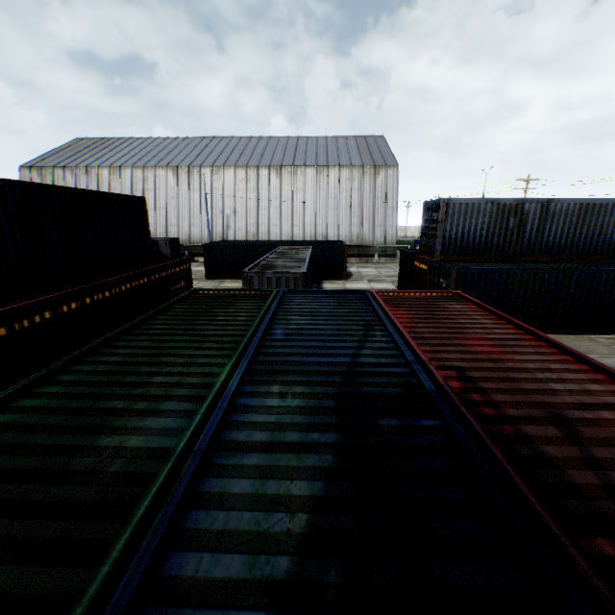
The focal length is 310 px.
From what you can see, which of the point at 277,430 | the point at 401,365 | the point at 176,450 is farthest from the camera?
the point at 401,365

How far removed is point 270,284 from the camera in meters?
12.4

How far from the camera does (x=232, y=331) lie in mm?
6020

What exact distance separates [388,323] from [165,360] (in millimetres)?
4049

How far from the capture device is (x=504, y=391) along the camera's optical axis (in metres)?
3.91

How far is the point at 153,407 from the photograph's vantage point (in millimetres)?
3523

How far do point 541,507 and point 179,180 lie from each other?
44.1 metres

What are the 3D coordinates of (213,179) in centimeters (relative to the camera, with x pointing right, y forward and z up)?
(-1171, 3844, 1604)

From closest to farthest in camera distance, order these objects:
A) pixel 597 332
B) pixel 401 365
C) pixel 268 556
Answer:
1. pixel 268 556
2. pixel 401 365
3. pixel 597 332

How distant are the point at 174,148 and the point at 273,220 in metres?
19.5

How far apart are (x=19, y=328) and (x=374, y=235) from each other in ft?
117

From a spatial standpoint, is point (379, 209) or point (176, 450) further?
point (379, 209)

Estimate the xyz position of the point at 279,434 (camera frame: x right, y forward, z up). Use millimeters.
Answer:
(-284, 3086, -1278)

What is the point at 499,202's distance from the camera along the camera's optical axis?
48.8ft

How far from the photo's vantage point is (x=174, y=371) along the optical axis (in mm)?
4371

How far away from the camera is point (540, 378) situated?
4211 millimetres

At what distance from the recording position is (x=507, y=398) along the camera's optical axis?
373 centimetres

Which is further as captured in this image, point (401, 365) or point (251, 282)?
point (251, 282)

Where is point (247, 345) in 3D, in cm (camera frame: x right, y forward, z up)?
(-102, 523, -65)

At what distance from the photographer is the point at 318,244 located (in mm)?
25641

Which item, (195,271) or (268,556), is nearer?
(268,556)

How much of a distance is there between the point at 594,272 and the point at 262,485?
55.0 feet

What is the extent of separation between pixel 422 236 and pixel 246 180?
90.7 feet
